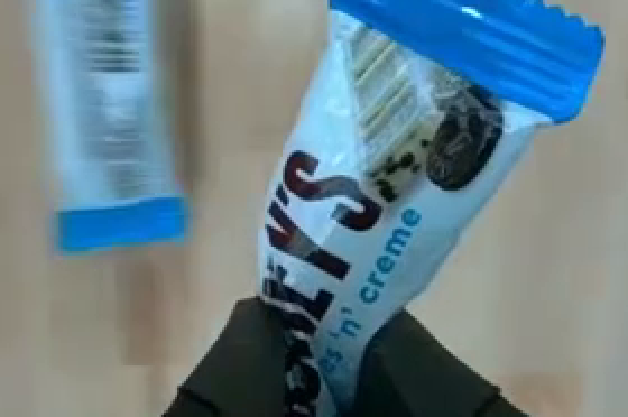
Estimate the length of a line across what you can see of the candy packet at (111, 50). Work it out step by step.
Real size ≈ 3.0 cm
Edge pixels: (36, 61), (156, 44)
Apparent size = √((156 - 36)² + (61 - 44)²) = 121 px
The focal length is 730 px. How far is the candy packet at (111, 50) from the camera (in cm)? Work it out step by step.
Depth = focal length · real size / apparent size = 730 · 3.0 / 121 = 18.1 cm
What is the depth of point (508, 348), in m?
0.238
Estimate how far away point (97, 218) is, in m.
0.191
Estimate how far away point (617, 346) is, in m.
0.246
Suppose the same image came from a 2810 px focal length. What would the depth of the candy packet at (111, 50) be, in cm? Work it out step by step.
Depth = focal length · real size / apparent size = 2810 · 3.0 / 121 = 69.7 cm
